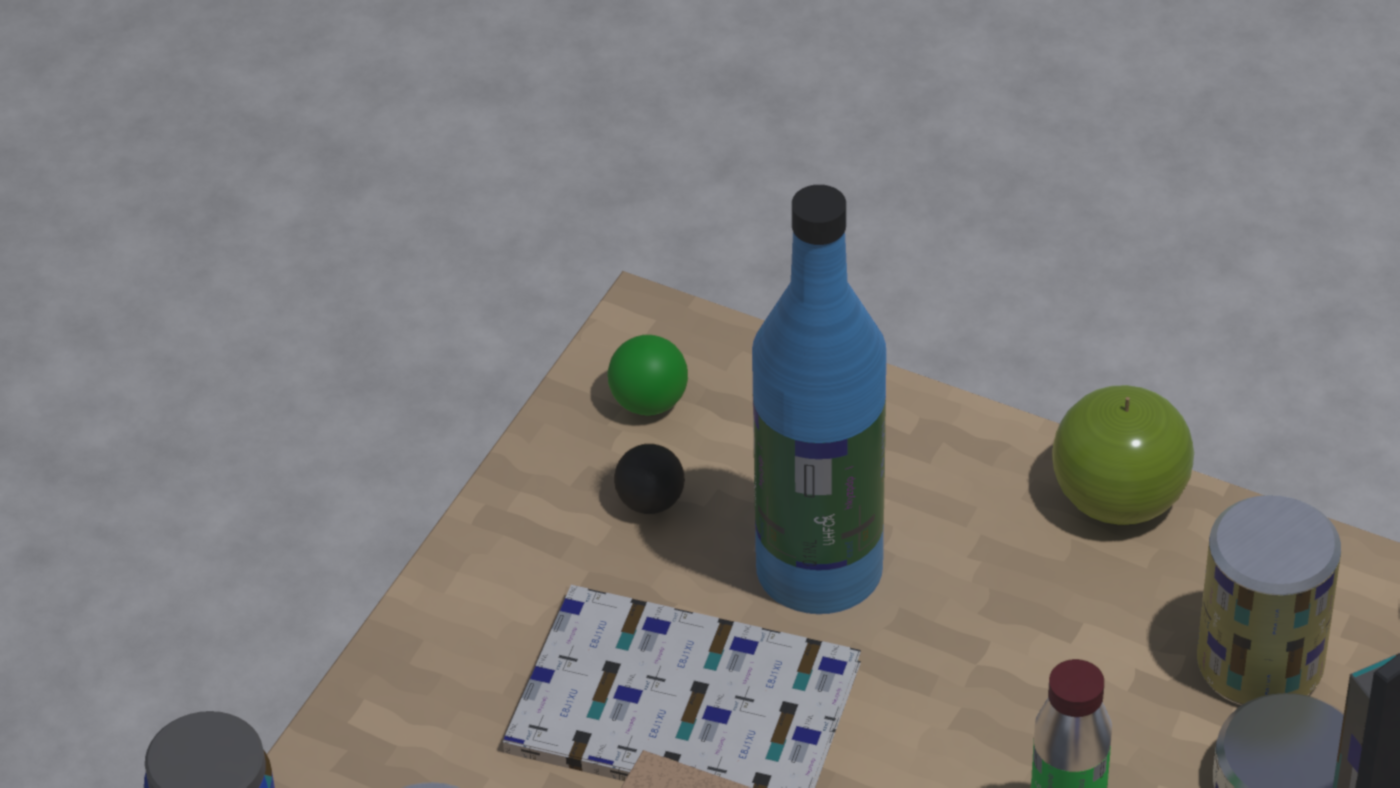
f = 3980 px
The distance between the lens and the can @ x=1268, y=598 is 2.2 m.
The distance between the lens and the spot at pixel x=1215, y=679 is 2.3 m.
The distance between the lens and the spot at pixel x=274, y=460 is 3.5 m.
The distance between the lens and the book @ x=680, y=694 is 2.3 m.
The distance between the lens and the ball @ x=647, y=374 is 2.4 m.
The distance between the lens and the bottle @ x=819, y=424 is 2.2 m.
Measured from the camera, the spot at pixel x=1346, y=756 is 2.1 m away.
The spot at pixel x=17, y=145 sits 3.8 m from the camera.
